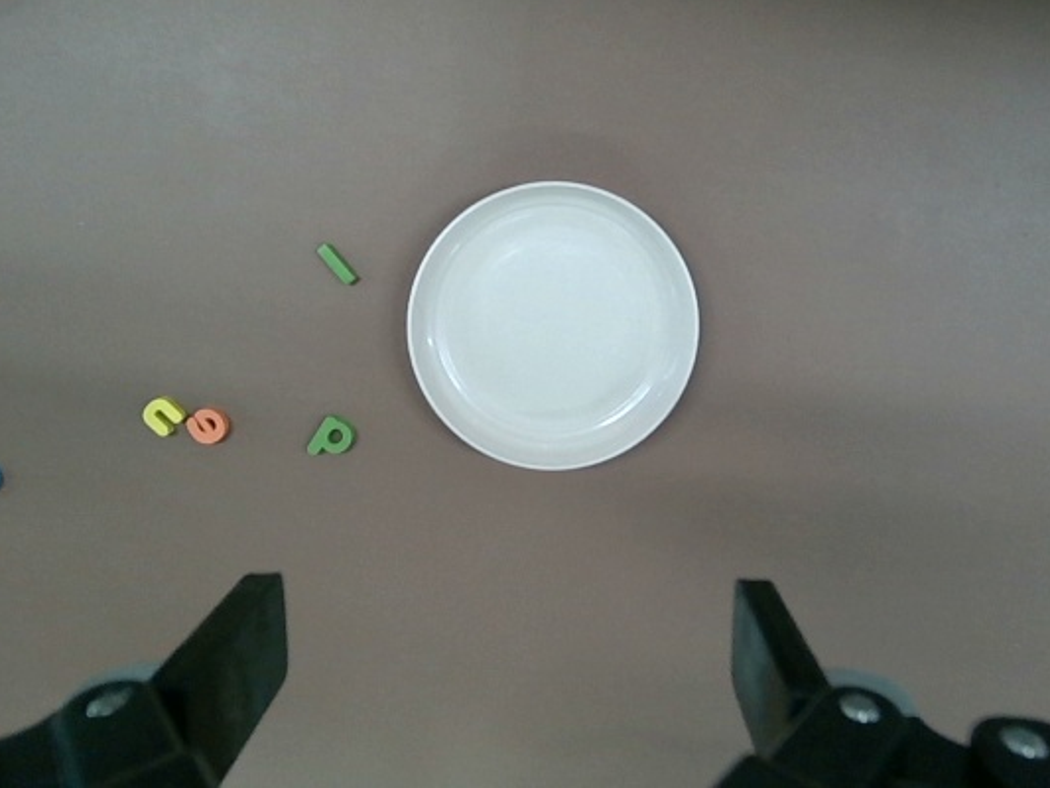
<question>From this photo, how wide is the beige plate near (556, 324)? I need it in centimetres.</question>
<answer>Something like 19.8 cm.</answer>
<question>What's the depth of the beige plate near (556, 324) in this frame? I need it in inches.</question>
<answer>Depth: 21.2 in.</answer>
